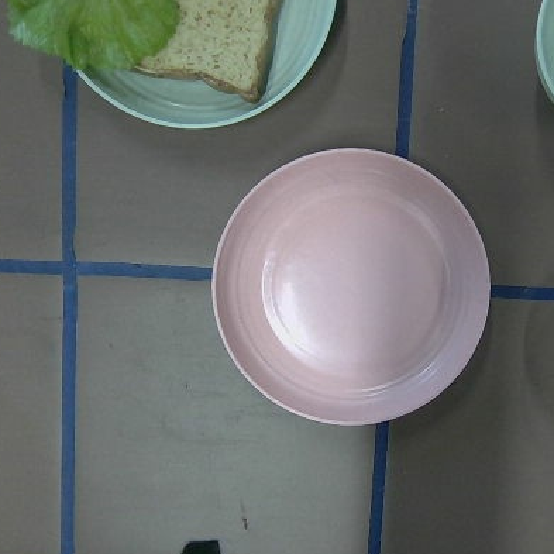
how wide the pink plate is, in millimeters? No need to be exact.

Around 200 millimeters, I'd say.

Estimate depth: the pink plate. (in millimeters) No need to be exact.

The camera is 491 millimeters from the pink plate.

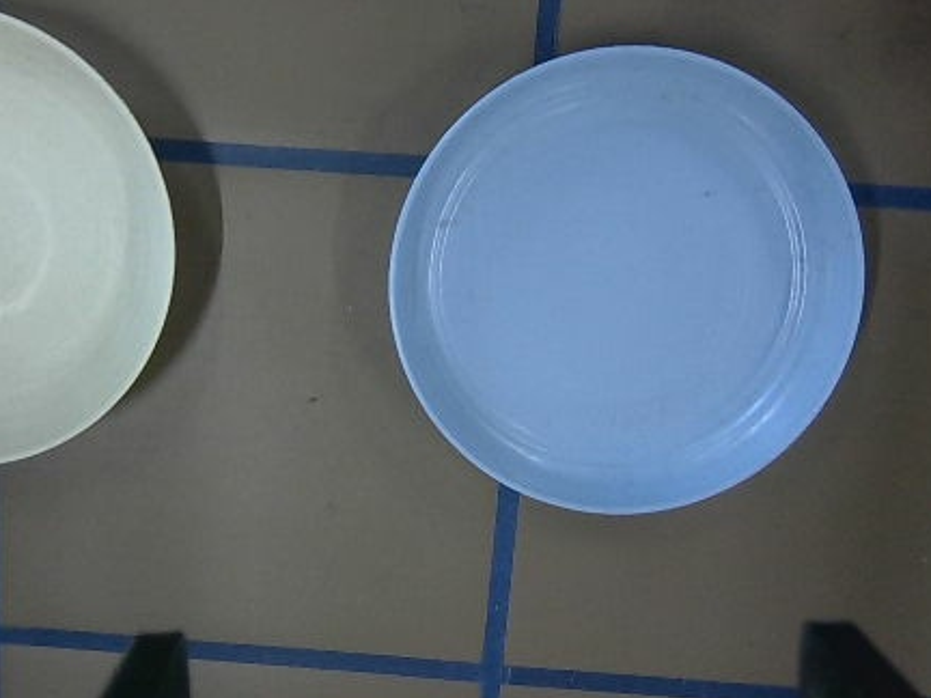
how wide the blue plate is, in millimeters? No need to be exact.

Around 203 millimeters, I'd say.

Estimate depth: the blue plate. (in millimeters) No need to be exact.

The camera is 444 millimeters from the blue plate.

